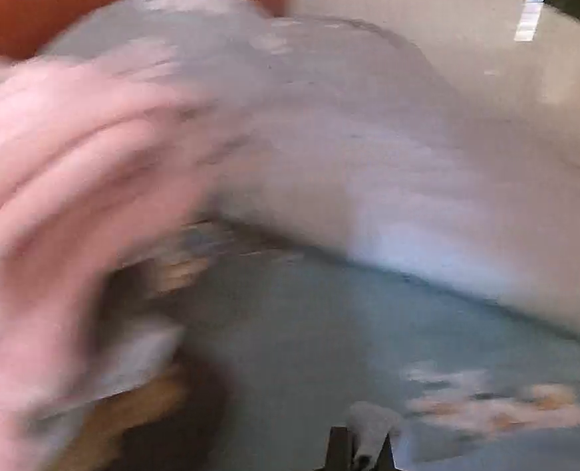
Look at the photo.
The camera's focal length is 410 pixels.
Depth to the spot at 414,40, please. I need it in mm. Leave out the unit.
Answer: 1508
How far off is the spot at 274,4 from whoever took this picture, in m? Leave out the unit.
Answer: 1.399
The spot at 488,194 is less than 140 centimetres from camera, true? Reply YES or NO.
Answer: YES
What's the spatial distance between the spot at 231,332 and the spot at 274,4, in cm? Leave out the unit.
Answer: 140.2
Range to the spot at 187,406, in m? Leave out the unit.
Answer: 0.288
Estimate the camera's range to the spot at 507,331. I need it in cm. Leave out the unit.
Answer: 45.0
